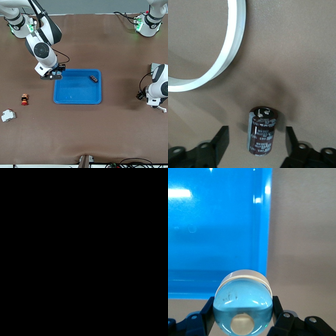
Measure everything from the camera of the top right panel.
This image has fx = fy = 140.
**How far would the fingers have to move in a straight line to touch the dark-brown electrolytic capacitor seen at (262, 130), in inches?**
1.4 in

